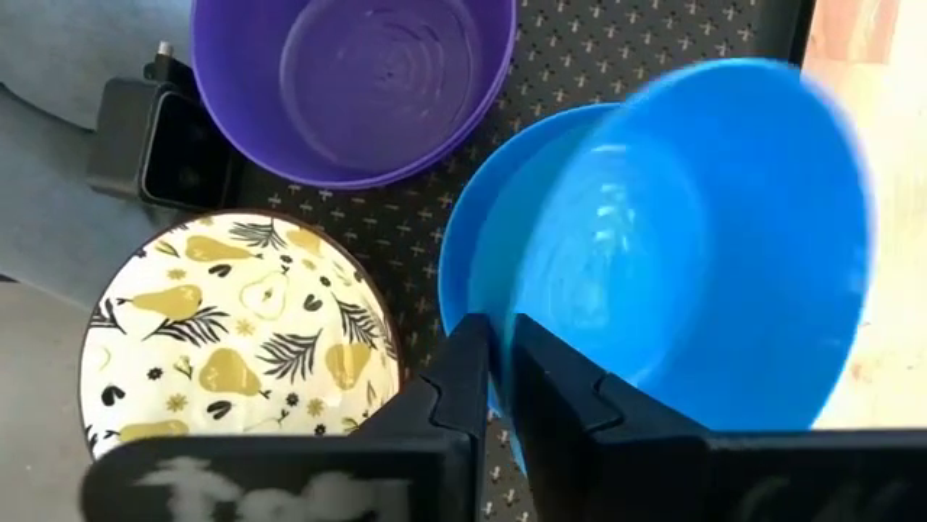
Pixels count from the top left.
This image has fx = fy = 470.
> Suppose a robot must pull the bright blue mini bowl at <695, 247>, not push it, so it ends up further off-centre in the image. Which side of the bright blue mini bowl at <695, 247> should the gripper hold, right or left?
right
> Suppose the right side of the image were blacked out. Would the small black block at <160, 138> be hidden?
no
